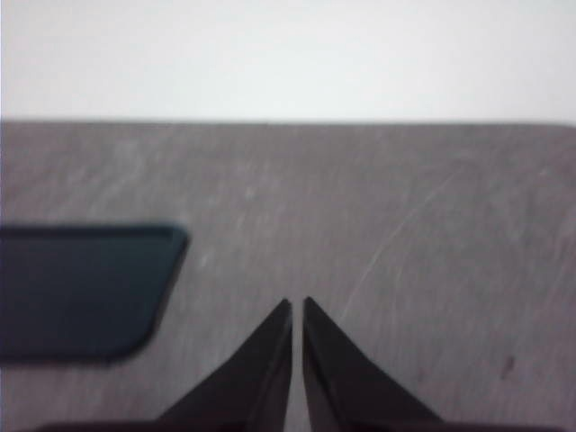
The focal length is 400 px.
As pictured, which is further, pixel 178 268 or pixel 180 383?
pixel 178 268

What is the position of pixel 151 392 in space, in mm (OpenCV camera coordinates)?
(-85, 106, 242)

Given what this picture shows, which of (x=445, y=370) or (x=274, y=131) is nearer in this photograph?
(x=445, y=370)

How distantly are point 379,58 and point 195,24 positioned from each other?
29.7 cm

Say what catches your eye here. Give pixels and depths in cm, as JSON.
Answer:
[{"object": "desk", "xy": [405, 226], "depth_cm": 41.2}]

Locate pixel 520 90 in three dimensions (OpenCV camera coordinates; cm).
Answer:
(37.9, -21.0, 68.7)

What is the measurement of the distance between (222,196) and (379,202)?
0.178m

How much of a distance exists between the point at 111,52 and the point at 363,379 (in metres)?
0.721

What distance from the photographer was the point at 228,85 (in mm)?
683

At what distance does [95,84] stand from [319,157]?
1.340 ft

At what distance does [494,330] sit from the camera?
0.292 metres

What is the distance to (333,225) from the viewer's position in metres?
0.411

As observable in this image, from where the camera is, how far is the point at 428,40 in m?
0.652

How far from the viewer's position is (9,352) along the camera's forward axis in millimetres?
259

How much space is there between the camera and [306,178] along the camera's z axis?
50.6 centimetres

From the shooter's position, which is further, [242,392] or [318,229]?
[318,229]

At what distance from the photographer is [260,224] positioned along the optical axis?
0.410 meters

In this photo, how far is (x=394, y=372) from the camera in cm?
25.9
